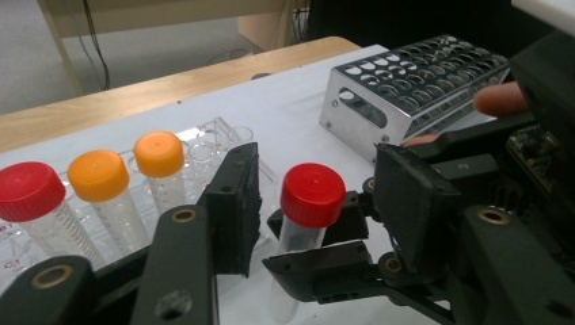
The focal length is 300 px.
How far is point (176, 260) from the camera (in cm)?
5.5
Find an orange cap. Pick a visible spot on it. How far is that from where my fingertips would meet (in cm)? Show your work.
Where the fingertips would meet: pixel (313, 167), depth ≈ 11.2 cm
Orange cap: pixel (98, 178), depth ≈ 11.6 cm
Ahead = object depth - fingertip depth = 11.6 - 11.2 = 0.4 cm
Right of the fingertips ≈ -8.5 cm
Down from the fingertips ≈ 0.4 cm
Distance = √(ahead² + right² + down²) = √(0.4² + (-8.5)² + 0.4²) = 8.5 cm
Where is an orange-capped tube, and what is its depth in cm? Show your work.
Position in the image: (159, 150)
Opposite edges: (147, 177), (184, 160)
Size in the image = √((184 - 147)² + (177 - 160)²) = 41 px
Real size ≈ 1.8 cm
Distance from the camera = focal length × real size / size in the image = 300 × 1.8 / 41 = 13.2 cm
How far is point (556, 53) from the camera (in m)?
0.093
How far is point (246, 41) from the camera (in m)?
2.190
